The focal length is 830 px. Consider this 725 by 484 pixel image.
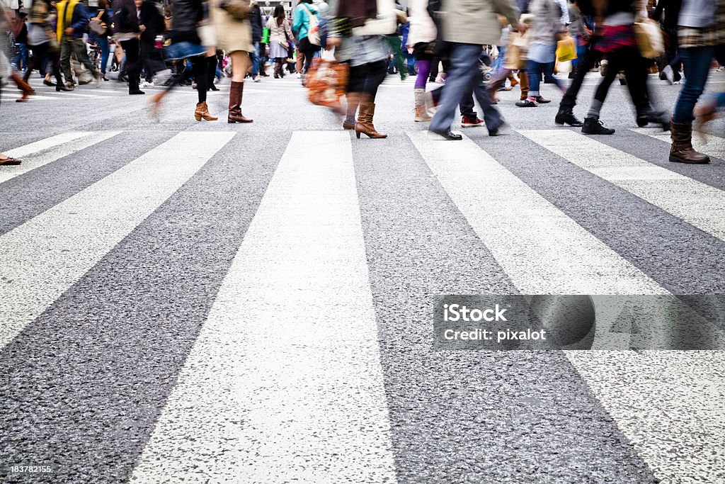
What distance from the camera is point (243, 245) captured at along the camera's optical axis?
418 cm

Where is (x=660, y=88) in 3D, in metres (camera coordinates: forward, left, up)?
(14.54, -5.20, 2.67)

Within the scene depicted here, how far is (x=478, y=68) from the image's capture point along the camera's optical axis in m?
7.55

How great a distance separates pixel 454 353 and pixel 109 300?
143 centimetres

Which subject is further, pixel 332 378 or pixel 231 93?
pixel 231 93

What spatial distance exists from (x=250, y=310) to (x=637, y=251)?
6.32 feet

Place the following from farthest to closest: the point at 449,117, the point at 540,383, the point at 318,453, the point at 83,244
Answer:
1. the point at 449,117
2. the point at 83,244
3. the point at 540,383
4. the point at 318,453

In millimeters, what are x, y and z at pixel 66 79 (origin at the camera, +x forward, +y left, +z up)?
(16750, 5936, 3270)

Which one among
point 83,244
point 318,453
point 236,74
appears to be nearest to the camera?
point 318,453

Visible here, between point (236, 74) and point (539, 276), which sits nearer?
point (539, 276)

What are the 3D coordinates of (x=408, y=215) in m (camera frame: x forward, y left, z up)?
(4.82, -0.27, 0.15)

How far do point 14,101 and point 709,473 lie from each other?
13519 millimetres

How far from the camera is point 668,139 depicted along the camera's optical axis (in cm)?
800

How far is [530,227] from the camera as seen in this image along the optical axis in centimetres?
448

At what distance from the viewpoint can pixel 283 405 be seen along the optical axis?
92.7 inches

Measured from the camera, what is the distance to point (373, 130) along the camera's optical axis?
8148 mm

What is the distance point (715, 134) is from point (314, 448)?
7.28 m

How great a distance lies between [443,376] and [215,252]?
5.98 ft

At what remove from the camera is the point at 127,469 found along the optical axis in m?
2.00

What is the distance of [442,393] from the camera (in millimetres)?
2426

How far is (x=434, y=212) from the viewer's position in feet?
16.1

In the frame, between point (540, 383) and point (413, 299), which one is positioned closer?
point (540, 383)

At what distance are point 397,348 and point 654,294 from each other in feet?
3.83
